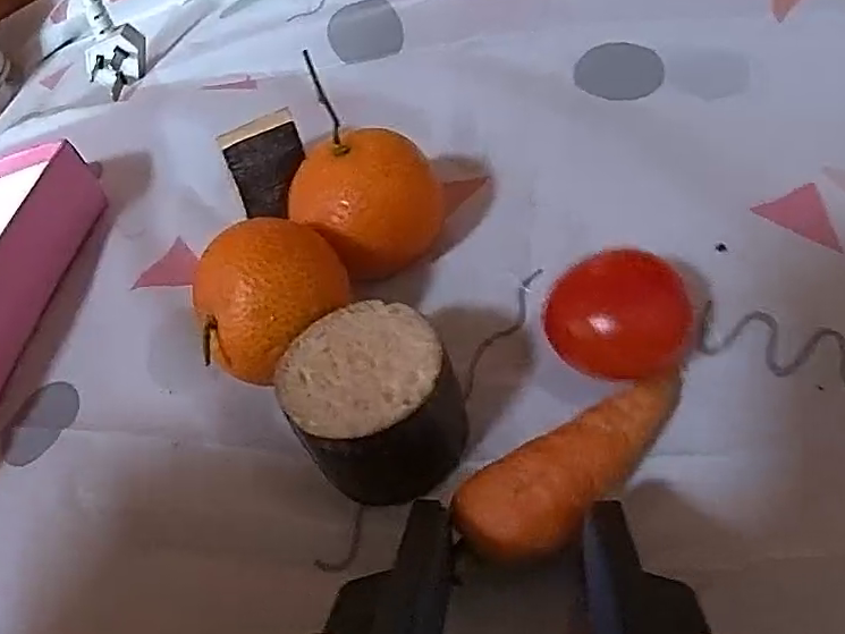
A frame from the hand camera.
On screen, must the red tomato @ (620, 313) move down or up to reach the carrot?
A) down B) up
A
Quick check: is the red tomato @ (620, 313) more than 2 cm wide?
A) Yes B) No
A
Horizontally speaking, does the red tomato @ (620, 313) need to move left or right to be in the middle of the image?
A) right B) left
B
